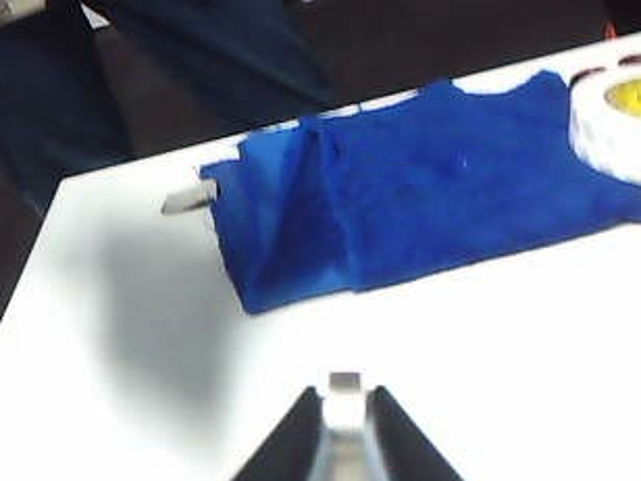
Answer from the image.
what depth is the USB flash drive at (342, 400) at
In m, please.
0.096
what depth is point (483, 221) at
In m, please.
0.458
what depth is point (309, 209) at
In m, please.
0.518
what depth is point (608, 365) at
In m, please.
0.376
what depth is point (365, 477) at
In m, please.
0.083
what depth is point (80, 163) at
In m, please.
1.142
